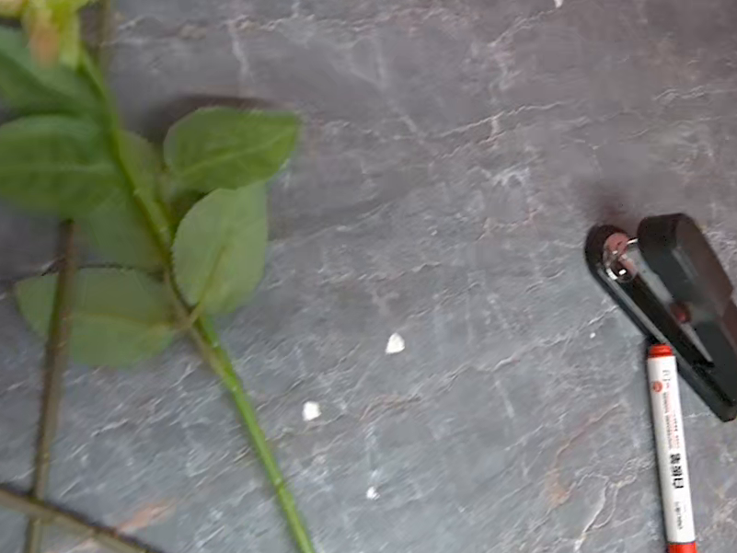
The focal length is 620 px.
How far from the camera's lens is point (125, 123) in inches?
10.73

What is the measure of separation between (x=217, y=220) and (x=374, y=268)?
7.4cm

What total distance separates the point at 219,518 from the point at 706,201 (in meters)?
0.362

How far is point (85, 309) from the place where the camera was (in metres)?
0.250

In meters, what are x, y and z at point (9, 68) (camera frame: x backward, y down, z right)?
(-0.242, -0.066, -0.117)

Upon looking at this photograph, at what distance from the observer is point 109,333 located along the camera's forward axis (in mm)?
251

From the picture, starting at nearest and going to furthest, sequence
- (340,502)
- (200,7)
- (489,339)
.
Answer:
1. (340,502)
2. (200,7)
3. (489,339)

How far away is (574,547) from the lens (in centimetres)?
31.0

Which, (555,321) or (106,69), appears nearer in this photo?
(106,69)

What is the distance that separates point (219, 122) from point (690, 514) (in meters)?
0.310

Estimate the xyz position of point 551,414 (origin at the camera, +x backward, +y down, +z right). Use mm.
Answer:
(-322, 70, 100)

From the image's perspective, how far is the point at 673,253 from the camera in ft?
0.995

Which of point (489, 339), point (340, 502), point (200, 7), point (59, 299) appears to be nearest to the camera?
point (59, 299)

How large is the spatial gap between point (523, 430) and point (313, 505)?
4.44 inches

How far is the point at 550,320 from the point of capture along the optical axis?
33.3cm

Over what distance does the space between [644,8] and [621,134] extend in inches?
4.15

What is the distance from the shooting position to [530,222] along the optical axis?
34.2 centimetres

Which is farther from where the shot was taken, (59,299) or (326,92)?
(326,92)

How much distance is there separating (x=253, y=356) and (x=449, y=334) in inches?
3.70

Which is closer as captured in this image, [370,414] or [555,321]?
[370,414]

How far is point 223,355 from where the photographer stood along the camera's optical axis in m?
0.254

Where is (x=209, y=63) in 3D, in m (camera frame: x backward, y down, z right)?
(-0.291, -0.086, -0.065)

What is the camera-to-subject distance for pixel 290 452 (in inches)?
10.58
